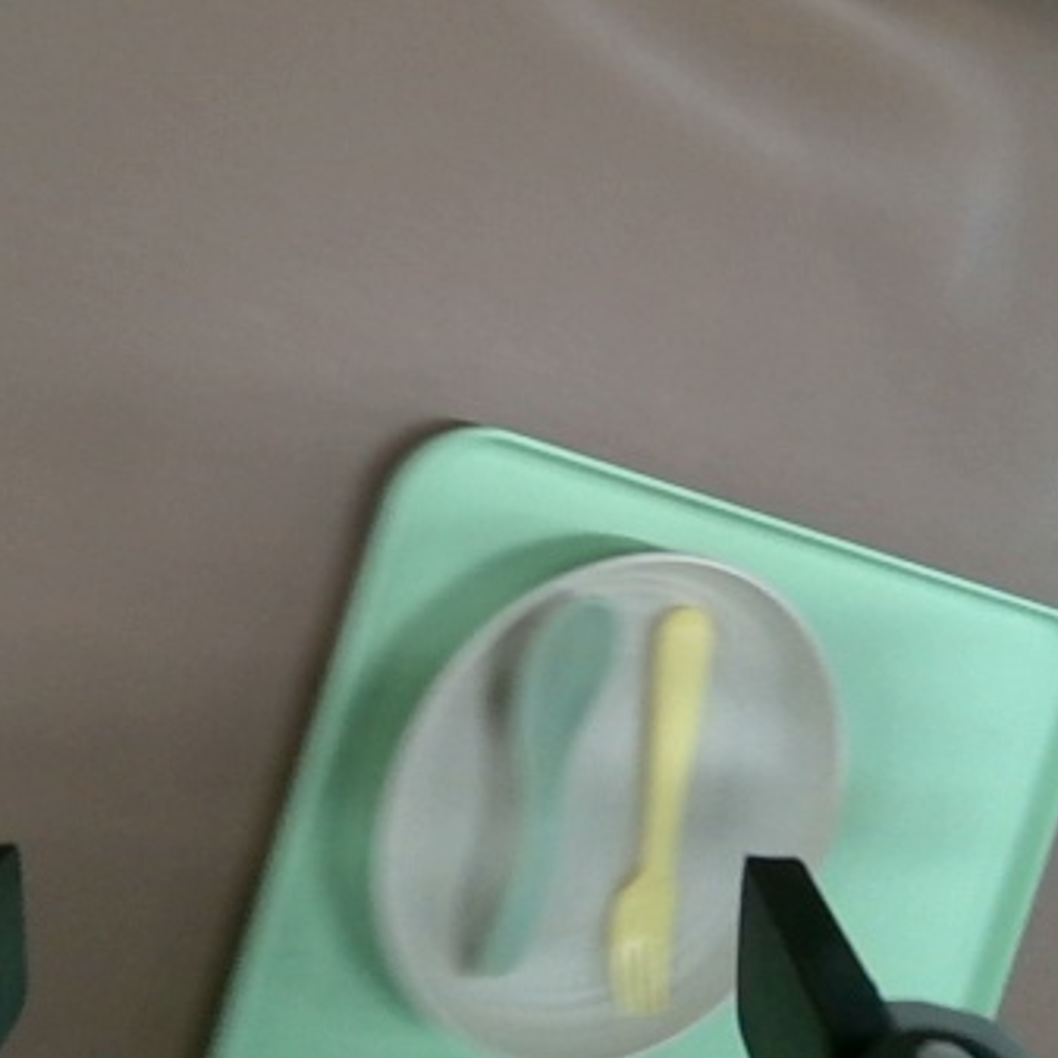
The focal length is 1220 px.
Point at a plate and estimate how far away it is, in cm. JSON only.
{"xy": [767, 764], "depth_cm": 47.5}
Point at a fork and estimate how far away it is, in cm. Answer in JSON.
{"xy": [682, 638], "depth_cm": 44.4}
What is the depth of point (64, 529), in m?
0.365
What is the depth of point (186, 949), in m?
0.401
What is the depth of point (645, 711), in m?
0.447
